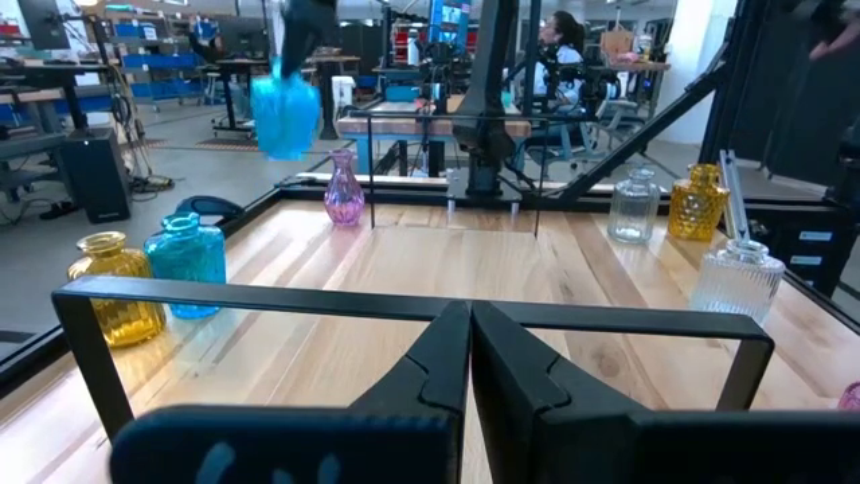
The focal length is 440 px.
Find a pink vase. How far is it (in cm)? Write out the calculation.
Pixel: (344, 195)
Opposite edges: (344, 149), (344, 226)
Size in the image = 226 − 149 = 77 px
True size ≈ 11.5 cm
Depth = focal length × true size / size in the image = 440 × 11.5 / 77 = 65.7 cm
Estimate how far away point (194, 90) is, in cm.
533.2
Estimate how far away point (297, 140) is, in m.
0.575
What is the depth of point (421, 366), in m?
0.069
